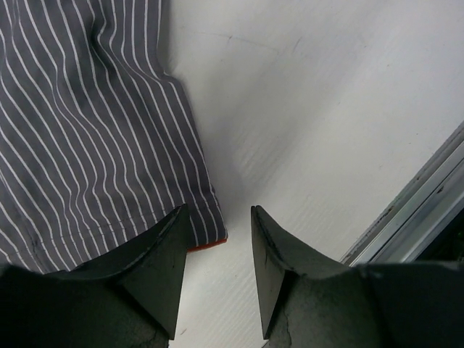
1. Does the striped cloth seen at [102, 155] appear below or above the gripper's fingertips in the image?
above
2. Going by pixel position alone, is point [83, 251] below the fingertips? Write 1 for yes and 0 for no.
1
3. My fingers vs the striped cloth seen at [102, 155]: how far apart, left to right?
left: 0.063 meters
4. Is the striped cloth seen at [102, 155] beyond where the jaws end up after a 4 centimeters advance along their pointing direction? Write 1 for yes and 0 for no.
0
